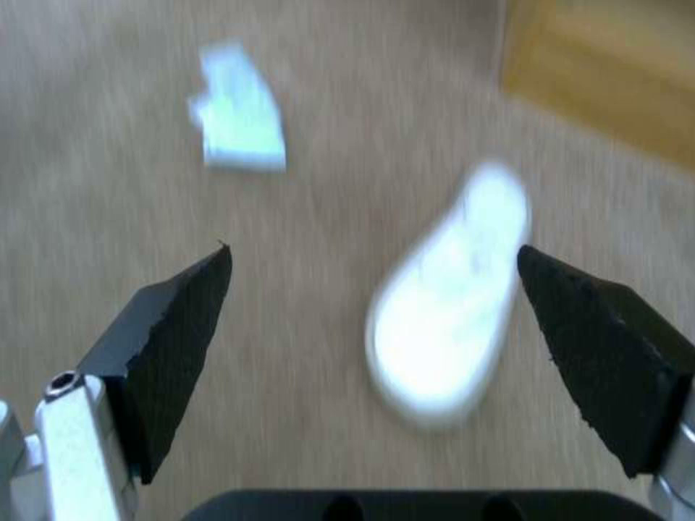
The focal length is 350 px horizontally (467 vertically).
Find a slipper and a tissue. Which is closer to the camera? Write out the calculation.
Slipper: at (449, 333), depth ~ 35.6 cm
Tissue: at (243, 127), depth ~ 42.9 cm
Depths: 35.6 < 42.9
Closer to the camera: slipper
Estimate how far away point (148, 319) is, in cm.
8.4
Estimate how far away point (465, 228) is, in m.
0.40
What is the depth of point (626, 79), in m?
0.47
